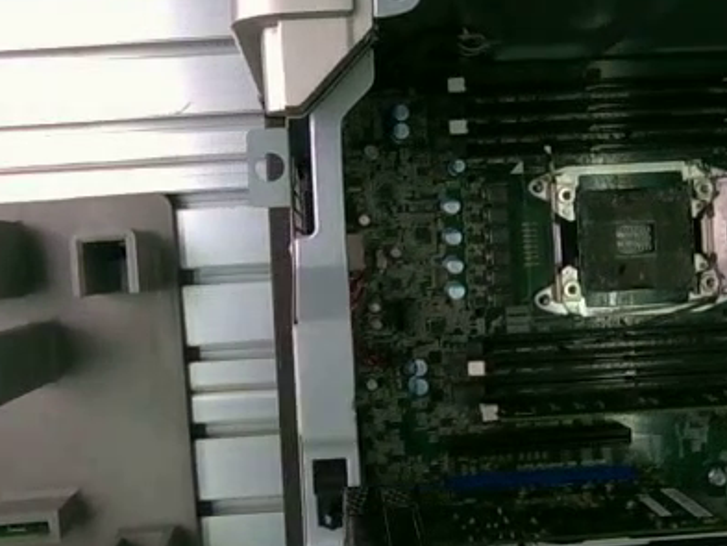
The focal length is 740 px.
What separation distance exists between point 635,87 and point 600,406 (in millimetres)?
159

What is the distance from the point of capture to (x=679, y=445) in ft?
1.23

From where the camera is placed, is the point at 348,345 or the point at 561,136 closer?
the point at 348,345

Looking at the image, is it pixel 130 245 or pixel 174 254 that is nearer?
pixel 130 245

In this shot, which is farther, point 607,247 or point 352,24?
point 607,247

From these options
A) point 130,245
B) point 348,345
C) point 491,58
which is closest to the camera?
point 348,345

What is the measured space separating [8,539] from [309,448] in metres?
0.22

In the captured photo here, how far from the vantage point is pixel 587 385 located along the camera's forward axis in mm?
369

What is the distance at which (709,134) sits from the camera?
368 mm

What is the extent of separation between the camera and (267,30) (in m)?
0.22

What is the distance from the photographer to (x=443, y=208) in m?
0.36

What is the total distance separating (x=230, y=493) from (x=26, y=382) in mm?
116

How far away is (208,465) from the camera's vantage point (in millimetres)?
379

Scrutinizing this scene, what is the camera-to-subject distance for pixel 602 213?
0.37 metres

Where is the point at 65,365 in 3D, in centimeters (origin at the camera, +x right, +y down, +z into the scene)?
(-15.2, 4.7, 37.0)

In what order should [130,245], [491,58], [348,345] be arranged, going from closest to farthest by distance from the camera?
[348,345], [130,245], [491,58]

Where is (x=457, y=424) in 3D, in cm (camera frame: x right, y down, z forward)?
(4.6, 7.4, 36.7)

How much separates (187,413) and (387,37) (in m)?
0.21

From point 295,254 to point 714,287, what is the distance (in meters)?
0.24

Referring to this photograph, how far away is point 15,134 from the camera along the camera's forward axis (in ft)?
1.21

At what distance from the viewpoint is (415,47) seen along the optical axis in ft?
1.07

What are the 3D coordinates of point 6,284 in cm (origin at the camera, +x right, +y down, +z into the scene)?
(-17.2, 0.5, 34.6)
